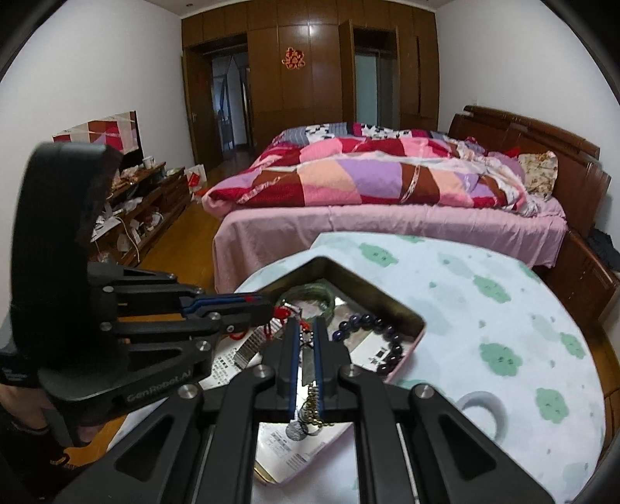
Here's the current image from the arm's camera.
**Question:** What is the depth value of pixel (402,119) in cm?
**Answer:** 255.4

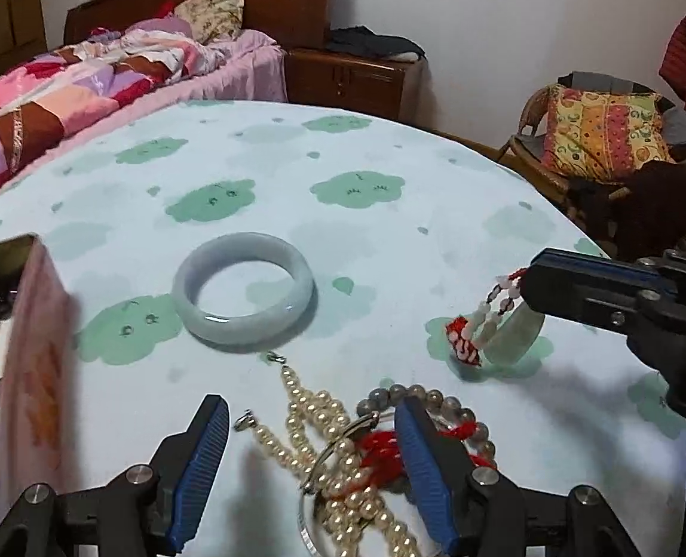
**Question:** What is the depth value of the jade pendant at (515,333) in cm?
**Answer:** 13.1

